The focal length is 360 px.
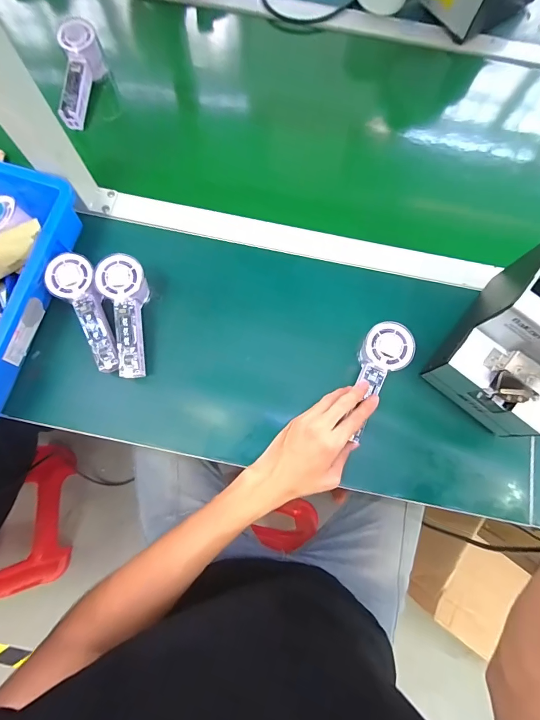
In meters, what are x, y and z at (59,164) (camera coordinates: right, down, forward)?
(-0.269, -0.249, 0.459)

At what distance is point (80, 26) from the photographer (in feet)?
1.781

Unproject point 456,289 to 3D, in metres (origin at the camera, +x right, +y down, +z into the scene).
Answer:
(0.270, -0.102, 0.519)

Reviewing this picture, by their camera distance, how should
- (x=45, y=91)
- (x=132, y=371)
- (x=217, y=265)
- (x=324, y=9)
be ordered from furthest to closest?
1. (x=45, y=91)
2. (x=324, y=9)
3. (x=217, y=265)
4. (x=132, y=371)

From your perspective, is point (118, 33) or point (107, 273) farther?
point (118, 33)

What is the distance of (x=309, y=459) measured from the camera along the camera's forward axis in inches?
15.31

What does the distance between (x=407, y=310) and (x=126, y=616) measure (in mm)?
518

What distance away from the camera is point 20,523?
1273 mm

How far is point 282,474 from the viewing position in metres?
0.397

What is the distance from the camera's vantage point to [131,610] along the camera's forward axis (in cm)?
34.8

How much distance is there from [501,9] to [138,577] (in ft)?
3.475

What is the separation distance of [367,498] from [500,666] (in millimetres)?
333

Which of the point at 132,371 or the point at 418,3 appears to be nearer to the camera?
the point at 132,371

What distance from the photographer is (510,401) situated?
392mm

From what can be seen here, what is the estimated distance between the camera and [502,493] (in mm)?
452

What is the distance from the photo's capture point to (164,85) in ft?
2.704

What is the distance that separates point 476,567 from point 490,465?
19.01 inches

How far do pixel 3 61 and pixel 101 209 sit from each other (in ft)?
0.669

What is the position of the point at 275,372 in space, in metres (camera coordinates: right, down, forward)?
(0.009, 0.020, 0.574)

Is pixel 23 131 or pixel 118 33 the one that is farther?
pixel 118 33

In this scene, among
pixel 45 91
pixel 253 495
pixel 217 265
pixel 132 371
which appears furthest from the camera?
pixel 45 91

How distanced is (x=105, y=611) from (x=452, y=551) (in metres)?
0.745

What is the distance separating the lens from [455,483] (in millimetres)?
461
